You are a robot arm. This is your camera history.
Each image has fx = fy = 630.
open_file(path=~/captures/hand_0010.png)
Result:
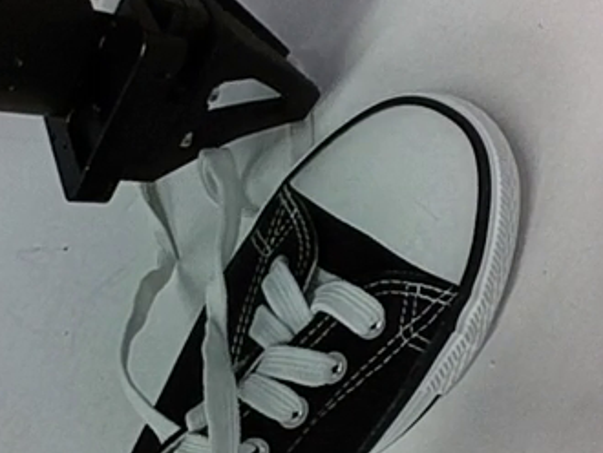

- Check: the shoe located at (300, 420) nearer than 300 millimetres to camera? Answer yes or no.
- Yes.
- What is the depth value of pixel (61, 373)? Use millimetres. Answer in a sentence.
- It's 278 millimetres away.
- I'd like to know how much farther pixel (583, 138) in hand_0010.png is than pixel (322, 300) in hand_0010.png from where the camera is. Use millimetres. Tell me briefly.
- Approximately 30 millimetres.
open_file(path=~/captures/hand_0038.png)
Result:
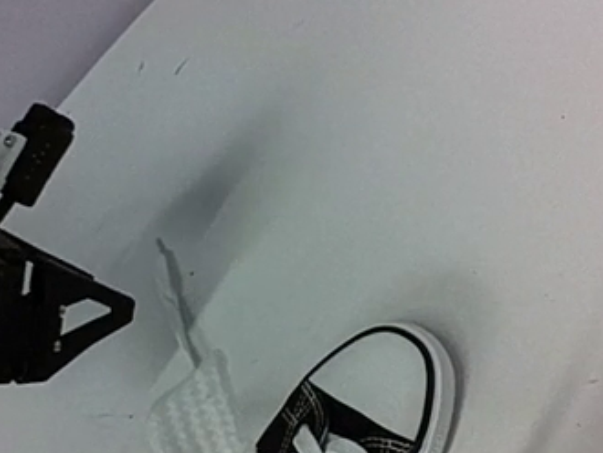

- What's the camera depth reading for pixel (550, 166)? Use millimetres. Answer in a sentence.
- It's roughly 378 millimetres from the lens.
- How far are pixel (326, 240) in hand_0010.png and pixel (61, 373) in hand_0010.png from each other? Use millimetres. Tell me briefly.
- approx 163 millimetres
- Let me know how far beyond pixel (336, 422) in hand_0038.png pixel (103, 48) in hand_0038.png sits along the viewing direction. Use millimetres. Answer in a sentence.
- Pixel (103, 48) in hand_0038.png is farther by 449 millimetres.
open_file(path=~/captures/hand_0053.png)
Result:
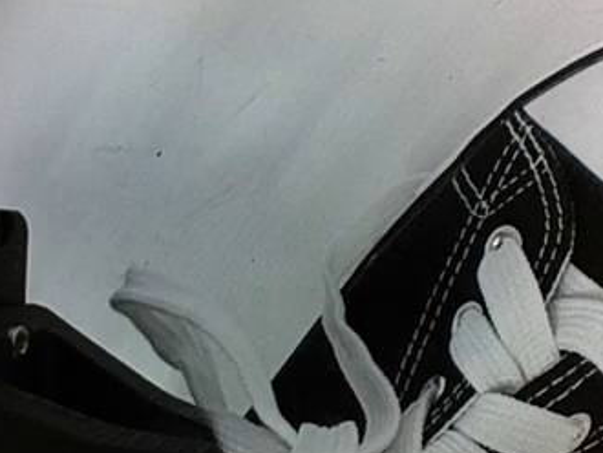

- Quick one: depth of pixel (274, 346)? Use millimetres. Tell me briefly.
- Depth: 190 millimetres.
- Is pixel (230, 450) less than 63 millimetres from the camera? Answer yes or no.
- No.
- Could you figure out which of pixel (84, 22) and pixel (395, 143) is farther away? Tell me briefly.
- Pixel (84, 22), I'd say.
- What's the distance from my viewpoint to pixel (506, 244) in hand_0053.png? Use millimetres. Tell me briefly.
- Maybe 120 millimetres.
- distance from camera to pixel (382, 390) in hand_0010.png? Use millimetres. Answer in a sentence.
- It's roughly 178 millimetres from the lens.
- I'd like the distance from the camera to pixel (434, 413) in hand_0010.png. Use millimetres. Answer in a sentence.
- That's 201 millimetres.
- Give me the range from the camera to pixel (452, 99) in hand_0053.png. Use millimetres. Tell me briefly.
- About 178 millimetres from the camera.
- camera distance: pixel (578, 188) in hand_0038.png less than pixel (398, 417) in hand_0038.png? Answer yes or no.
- No.
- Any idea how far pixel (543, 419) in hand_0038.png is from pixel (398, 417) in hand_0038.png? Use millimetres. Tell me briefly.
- Just about 79 millimetres.
